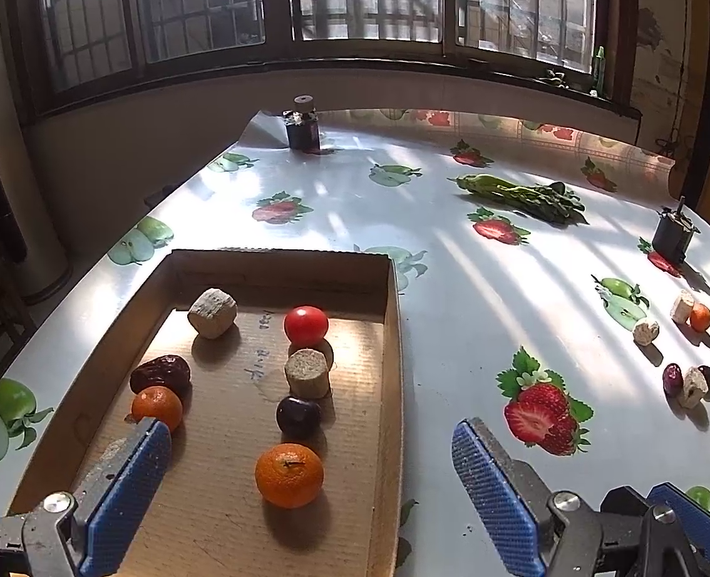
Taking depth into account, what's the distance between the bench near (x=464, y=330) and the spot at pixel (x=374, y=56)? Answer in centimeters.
129.0 cm
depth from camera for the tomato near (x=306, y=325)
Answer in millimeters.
269 mm
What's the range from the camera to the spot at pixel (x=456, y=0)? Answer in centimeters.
107.3 cm
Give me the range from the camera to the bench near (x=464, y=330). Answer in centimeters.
30.3 cm
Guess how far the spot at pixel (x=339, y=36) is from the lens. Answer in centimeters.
123.3 cm
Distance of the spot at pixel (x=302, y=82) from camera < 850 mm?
no
